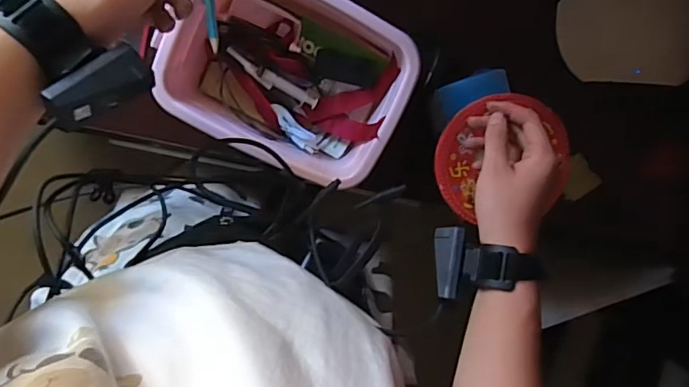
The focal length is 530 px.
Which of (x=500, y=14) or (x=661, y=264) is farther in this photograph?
(x=661, y=264)

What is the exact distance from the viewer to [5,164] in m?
0.349

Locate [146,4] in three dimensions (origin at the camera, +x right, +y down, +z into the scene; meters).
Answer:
(-0.143, -0.137, 0.385)

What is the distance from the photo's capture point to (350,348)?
1.131ft

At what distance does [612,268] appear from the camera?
32.90 inches

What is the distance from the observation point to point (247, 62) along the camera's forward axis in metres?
0.613

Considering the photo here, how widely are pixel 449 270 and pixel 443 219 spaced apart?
298 millimetres

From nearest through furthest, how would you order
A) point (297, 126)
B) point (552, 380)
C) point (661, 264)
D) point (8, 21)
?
point (8, 21), point (297, 126), point (661, 264), point (552, 380)

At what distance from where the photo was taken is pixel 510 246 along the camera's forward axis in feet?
1.405

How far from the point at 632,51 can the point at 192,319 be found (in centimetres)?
61.2

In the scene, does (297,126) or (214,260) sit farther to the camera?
(297,126)

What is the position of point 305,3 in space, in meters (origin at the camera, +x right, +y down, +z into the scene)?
(-0.044, -0.218, 0.604)

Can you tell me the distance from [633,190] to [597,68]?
0.245 meters

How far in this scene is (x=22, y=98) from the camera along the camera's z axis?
347mm

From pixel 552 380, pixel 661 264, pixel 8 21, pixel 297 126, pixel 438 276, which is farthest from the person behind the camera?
pixel 552 380

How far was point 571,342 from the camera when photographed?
1331 millimetres

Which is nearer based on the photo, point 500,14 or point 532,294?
point 532,294

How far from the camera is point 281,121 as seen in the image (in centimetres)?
62.7

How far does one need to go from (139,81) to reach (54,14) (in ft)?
0.211

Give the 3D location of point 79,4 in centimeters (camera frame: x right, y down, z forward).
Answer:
(-17.5, -12.5, 35.4)

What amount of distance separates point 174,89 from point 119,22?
0.188m

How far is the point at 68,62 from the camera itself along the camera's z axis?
0.361 meters

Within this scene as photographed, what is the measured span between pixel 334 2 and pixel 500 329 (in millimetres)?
351
